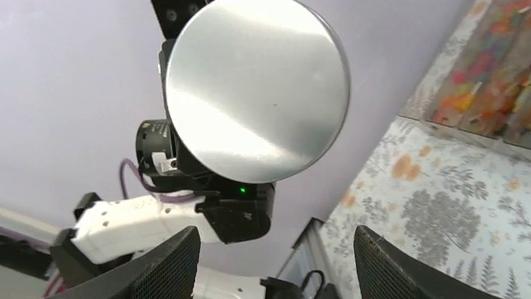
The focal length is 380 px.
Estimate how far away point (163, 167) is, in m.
0.348
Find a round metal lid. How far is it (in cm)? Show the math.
Location: (258, 72)
Opposite edges: (165, 87), (349, 87)
Size in pixels = 349 - 165 = 184 px
True size ≈ 8.3 cm
Depth = focal length * true size / size in pixels = 380 * 8.3 / 184 = 17.1 cm
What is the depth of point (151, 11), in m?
0.665
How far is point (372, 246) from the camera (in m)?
0.119
